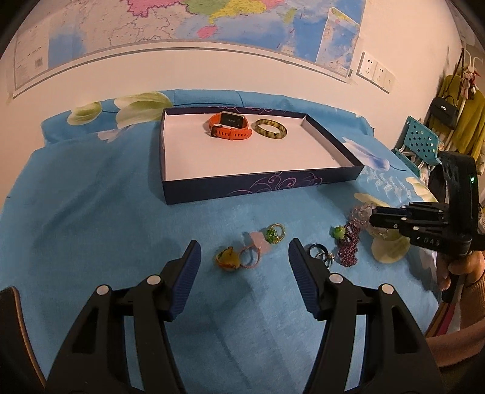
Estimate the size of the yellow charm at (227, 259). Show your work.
True size ~ 1.9 cm
Edge pixels: (222, 251), (235, 270)
Apparent size = sqrt((235 - 222)**2 + (270 - 251)**2) = 23 px
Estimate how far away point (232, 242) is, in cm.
16.3
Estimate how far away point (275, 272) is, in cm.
14.9
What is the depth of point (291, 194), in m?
0.222
